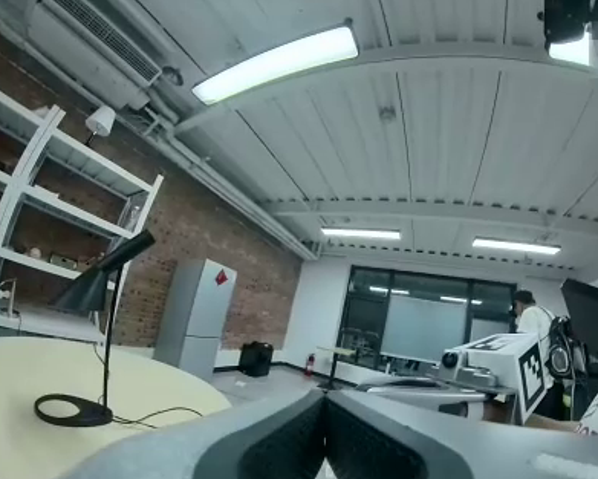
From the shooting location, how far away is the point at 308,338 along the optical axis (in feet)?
14.914

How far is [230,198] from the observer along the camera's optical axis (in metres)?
3.050

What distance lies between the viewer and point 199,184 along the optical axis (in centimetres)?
290.6

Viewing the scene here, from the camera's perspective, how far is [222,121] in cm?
231.8

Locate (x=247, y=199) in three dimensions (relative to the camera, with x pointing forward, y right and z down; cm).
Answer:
(305.3, -68.4, -53.1)

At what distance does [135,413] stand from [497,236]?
13.147 feet

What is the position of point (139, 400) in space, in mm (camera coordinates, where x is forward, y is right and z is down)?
(561, -535, 496)

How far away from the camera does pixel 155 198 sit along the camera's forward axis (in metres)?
2.401

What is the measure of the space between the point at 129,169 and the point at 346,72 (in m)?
2.195

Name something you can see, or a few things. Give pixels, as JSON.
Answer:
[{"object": "lamp", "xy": [84, 291]}]

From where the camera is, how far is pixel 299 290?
5070 mm

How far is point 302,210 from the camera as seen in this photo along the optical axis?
346.0 centimetres

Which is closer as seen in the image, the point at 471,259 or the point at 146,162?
the point at 146,162

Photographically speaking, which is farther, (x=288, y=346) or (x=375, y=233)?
(x=288, y=346)

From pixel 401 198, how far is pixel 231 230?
93.93 inches

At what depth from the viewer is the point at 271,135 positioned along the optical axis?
7.781 ft

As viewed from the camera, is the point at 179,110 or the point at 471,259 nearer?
the point at 179,110

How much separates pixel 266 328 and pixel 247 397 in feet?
5.758
